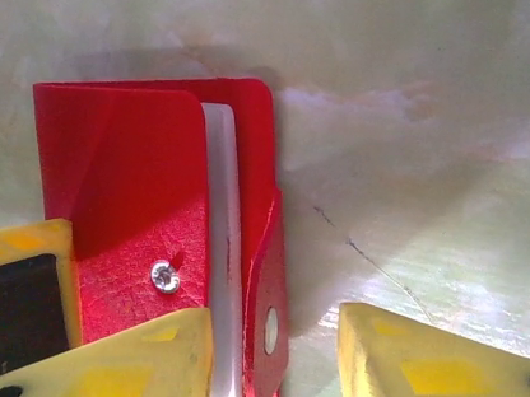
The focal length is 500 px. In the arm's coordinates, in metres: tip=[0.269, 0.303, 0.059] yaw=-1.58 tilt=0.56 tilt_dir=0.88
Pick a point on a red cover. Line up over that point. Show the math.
Red cover: at (122, 144)
Where the gripper would land: (349, 254)
Error right in the picture: about -0.060 m
Error up in the picture: about 0.030 m
Picture right, in the arm's axes = (cos(yaw), sin(yaw)) = (cos(-1.58), sin(-1.58)) = (-0.009, -1.000)
Picture up, in the arm's axes = (-sin(yaw), cos(yaw)) = (1.000, -0.009)
Move = error right * picture right + error up * picture up = -0.060 * (-0.009, -1.000) + 0.030 * (1.000, -0.009) = (0.031, 0.060) m
New position = tip + move = (0.269, 0.303) + (0.031, 0.060) = (0.300, 0.363) m
Length of the move = sqrt(0.031^2 + 0.060^2) = 0.068 m
Lined up already (within 0.02 m)? 0.068 >= 0.02, so no
